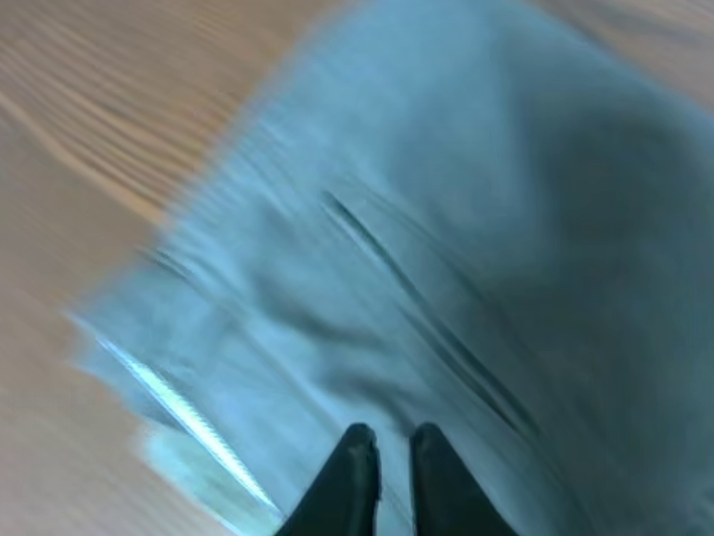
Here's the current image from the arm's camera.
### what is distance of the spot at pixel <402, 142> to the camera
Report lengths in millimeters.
221 mm, roughly.

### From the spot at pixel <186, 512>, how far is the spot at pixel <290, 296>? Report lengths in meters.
My estimate is 0.132 m.

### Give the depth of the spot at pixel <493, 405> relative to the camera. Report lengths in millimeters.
Maybe 196 mm.

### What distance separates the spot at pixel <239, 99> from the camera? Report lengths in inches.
Around 12.5 in.

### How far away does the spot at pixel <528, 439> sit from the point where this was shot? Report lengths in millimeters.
It's about 190 mm away.

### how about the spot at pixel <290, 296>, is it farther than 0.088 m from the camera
Yes

